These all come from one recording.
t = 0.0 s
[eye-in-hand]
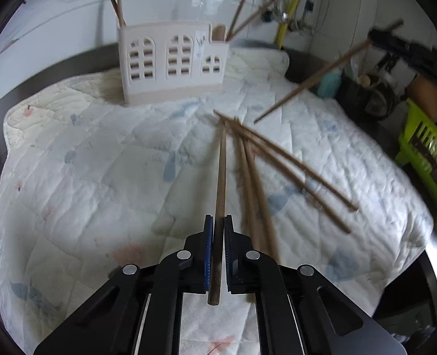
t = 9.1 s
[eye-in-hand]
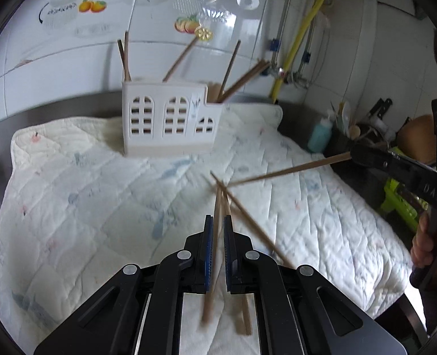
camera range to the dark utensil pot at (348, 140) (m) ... 0.433
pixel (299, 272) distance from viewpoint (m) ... 0.063
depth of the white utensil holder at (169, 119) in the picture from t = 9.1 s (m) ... 0.289
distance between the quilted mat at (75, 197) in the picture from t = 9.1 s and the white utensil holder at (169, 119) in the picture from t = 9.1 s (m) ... 0.205
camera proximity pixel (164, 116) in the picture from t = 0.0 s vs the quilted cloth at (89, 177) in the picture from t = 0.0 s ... quilted cloth at (89, 177) in the picture from t = 0.0 s
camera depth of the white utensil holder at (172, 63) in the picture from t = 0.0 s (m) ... 0.232
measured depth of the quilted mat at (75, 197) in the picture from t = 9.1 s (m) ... 0.197
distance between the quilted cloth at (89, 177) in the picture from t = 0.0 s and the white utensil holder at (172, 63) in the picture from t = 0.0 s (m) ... 0.210
